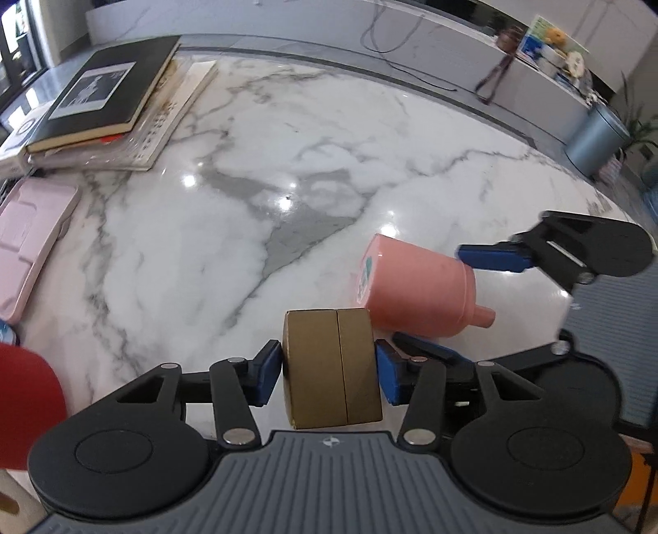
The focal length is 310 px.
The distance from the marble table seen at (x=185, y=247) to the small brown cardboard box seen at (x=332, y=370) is 157 mm.
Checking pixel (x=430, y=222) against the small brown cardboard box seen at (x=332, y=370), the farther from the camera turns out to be pixel (x=430, y=222).
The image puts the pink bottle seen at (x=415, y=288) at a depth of 170 mm.
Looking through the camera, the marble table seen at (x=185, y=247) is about 216 mm away.
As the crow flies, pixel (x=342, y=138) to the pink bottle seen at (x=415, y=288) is 199 mm.
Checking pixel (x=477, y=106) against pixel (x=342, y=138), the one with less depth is pixel (x=342, y=138).
